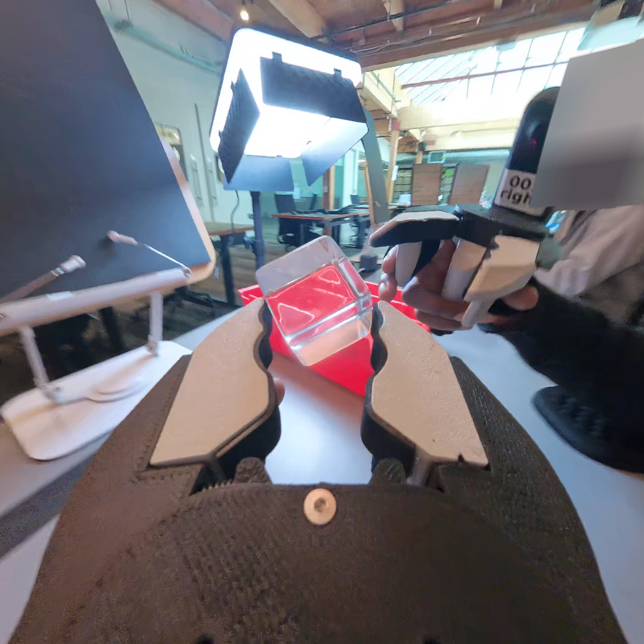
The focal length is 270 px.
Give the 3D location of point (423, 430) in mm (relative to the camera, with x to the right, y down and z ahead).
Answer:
(25, 27, 68)

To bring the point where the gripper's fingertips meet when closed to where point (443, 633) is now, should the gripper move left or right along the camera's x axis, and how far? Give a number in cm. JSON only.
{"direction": "right", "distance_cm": 1.7}

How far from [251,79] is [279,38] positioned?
0.07 m

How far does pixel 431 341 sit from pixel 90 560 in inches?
3.97

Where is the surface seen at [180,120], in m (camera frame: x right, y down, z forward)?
(-2.328, -3.303, 4.438)

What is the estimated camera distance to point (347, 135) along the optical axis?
50.7cm

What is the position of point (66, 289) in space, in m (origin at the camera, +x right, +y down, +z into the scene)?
(-0.274, -0.034, 0.290)

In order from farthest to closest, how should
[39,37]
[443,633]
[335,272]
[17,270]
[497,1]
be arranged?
[497,1] → [39,37] → [17,270] → [335,272] → [443,633]

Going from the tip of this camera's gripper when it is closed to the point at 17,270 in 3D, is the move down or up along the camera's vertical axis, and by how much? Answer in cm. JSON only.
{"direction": "up", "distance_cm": 4.1}

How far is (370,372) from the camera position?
0.35 meters

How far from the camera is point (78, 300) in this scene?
292 millimetres

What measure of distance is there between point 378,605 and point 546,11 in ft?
18.70

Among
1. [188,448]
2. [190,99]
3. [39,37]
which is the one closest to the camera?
[188,448]

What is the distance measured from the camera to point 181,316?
236.3 cm

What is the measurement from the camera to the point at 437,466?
0.06 metres

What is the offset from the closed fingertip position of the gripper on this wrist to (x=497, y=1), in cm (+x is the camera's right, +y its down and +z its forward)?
(215.3, -391.6, 316.1)

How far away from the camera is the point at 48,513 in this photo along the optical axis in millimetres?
243

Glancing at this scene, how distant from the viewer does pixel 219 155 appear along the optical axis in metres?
0.56

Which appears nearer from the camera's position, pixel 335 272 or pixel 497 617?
pixel 497 617

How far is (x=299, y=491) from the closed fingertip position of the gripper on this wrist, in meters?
0.10

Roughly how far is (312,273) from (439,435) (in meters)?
0.07

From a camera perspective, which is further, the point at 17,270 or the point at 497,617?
the point at 17,270

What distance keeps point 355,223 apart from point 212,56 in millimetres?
3565

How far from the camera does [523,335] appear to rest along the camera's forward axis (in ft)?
0.87

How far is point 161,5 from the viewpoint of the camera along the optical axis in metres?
3.70

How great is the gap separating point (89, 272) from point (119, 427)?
1.097ft

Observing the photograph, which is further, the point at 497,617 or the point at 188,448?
the point at 188,448
